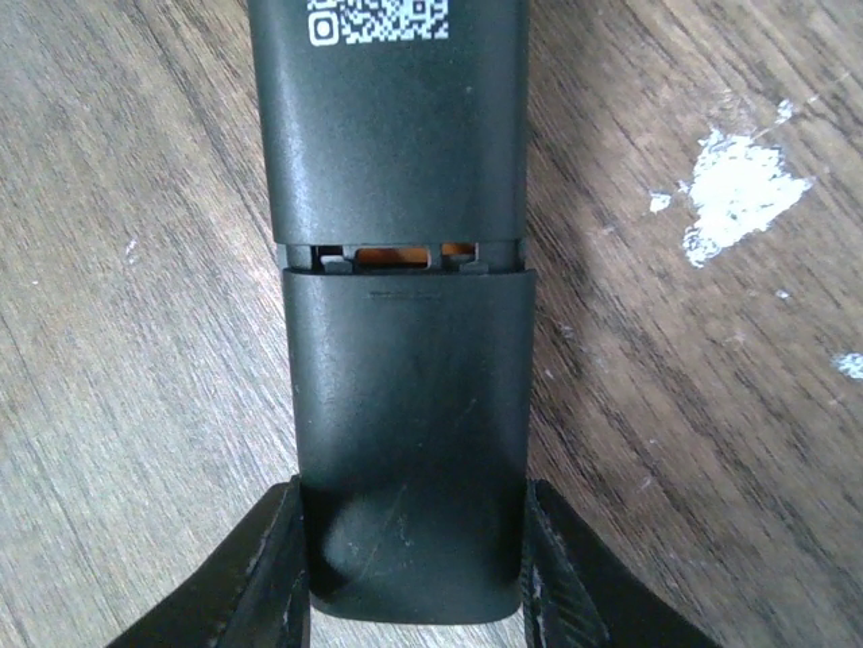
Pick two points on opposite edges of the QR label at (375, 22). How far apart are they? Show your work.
Physical size ≈ 1.8 cm
Edge pixels: (309, 22), (448, 22)
Size in pixels = 448 - 309 = 139 px
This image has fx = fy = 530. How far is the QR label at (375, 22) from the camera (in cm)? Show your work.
Distance from the camera = focal length × physical size / size in pixels = 530 × 1.8 / 139 = 6.9 cm
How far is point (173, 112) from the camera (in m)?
0.12
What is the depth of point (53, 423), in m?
0.14
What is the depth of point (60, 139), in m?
0.13
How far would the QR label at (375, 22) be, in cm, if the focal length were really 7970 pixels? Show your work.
Distance from the camera = focal length × physical size / size in pixels = 7970 × 1.8 / 139 = 103.2 cm
